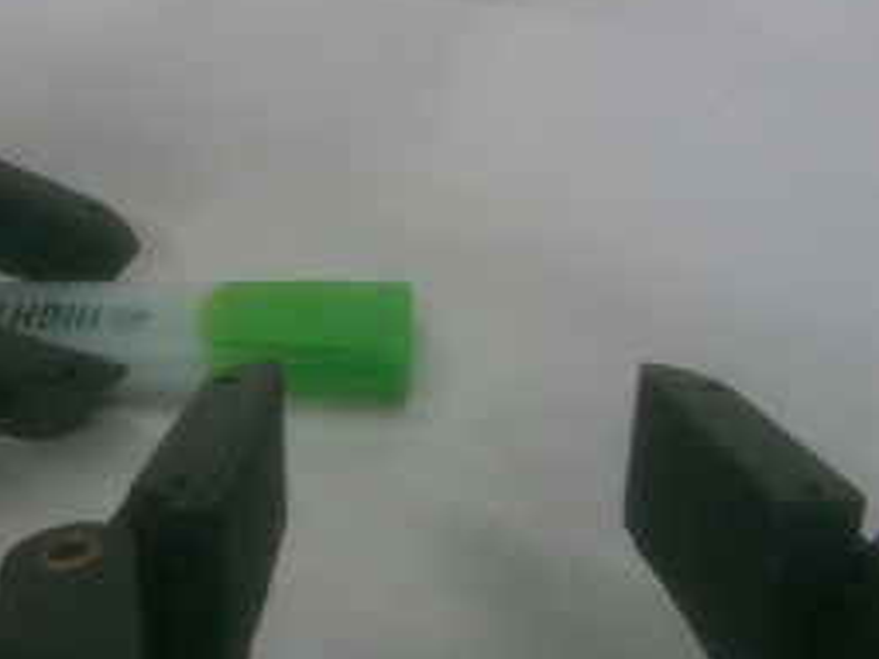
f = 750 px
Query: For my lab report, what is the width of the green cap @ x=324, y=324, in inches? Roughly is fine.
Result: 1 inch wide.
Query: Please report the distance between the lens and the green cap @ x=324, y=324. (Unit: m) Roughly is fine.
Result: The depth is 0.15 meters.
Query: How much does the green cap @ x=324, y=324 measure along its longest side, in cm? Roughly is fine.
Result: I'd guess 4 centimeters.
